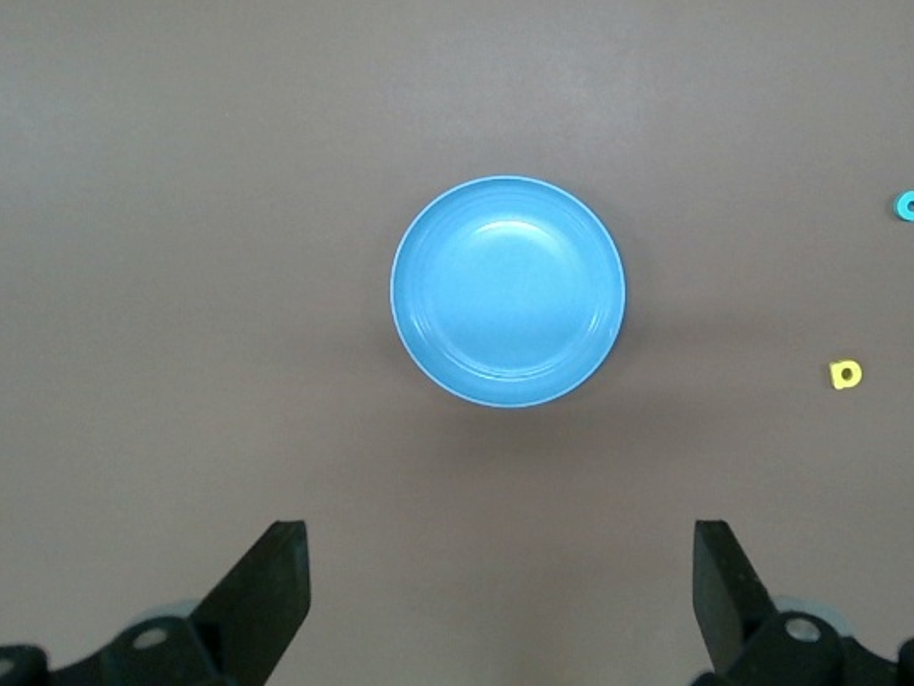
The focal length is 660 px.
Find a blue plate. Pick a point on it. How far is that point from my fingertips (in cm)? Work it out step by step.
Where the fingertips would meet: at (503, 535), depth ≈ 16.4 cm
Blue plate: at (507, 293), depth ≈ 57.1 cm
Ahead = object depth - fingertip depth = 57.1 - 16.4 = 40.7 cm
Right of the fingertips ≈ -2.1 cm
Down from the fingertips ≈ -5.8 cm
Straight-line distance = √(ahead² + right² + down²) = √(40.7² + (-2.1)² + (-5.8)²) = 41.2 cm
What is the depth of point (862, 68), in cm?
54.0
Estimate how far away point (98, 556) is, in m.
0.626
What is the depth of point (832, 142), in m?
0.550
